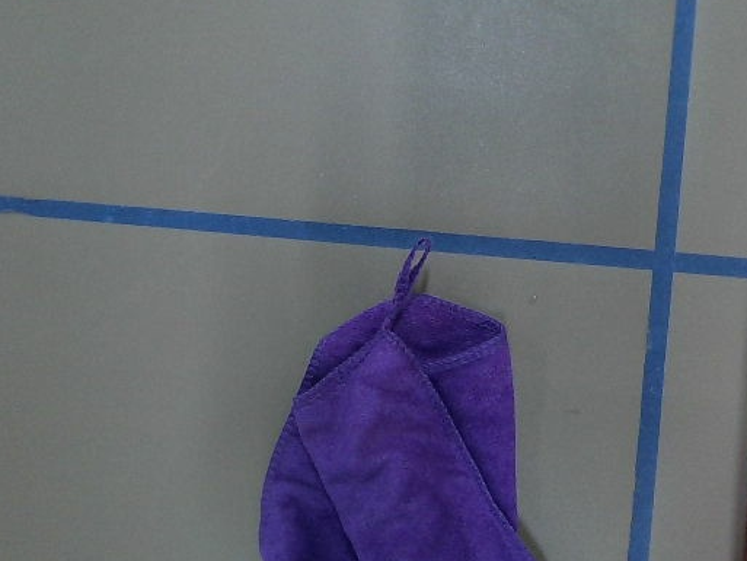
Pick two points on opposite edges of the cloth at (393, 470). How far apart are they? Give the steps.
Real size: about 12.8 cm
Edges: (263, 500), (513, 444)
Size in the image = sqrt((513 - 263)^2 + (500 - 444)^2) = 256 px
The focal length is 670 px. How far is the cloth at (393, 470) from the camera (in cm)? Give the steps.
Depth = focal length * real size / size in the image = 670 * 12.8 / 256 = 33.5 cm
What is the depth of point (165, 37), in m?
0.36
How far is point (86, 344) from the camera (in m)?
0.36
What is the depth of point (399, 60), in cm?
35.0
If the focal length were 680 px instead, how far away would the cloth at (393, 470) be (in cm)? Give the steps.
Depth = focal length * real size / size in the image = 680 * 12.8 / 256 = 34.0 cm
